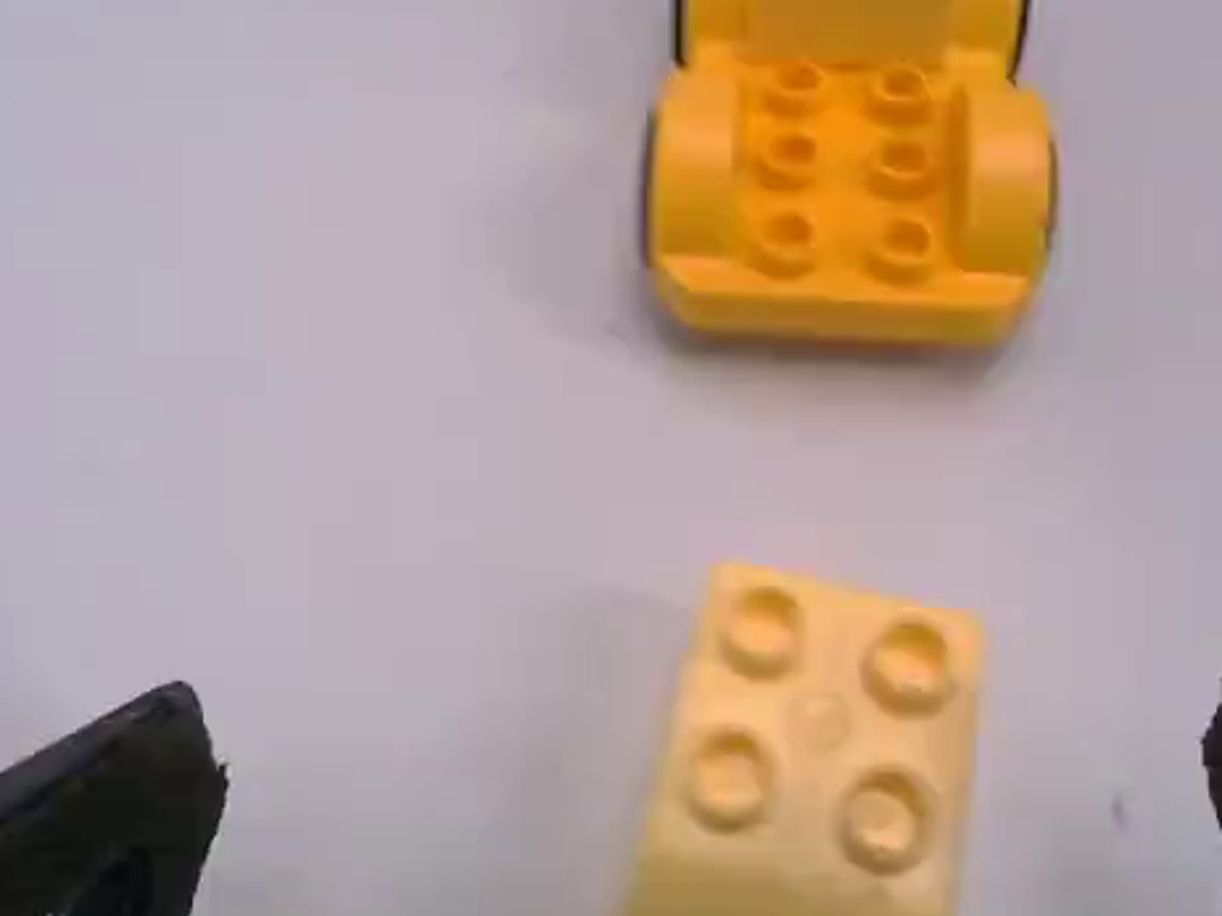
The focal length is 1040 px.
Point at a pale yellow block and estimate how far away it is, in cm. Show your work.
Position in the image: (801, 883)
Endpoints: (659, 771), (964, 817)
Size in the image = √((964 - 659)² + (817 - 771)²) = 308 px
Actual size ≈ 3.0 cm
Distance from the camera = focal length · actual size / size in the image = 1040 · 3.0 / 308 = 10.1 cm
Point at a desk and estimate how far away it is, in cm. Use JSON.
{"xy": [296, 357], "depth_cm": 16.3}
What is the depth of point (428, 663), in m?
0.14
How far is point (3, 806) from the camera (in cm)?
6.9
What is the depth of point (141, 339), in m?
0.17
